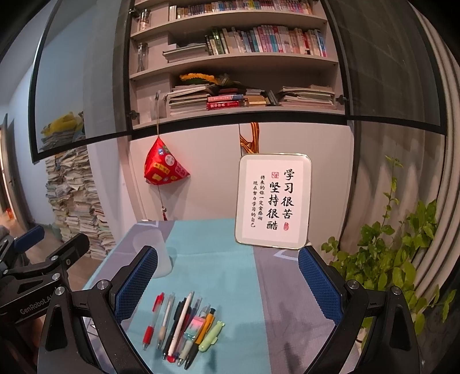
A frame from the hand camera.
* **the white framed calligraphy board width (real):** 0.190 meters
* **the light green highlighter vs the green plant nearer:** the light green highlighter
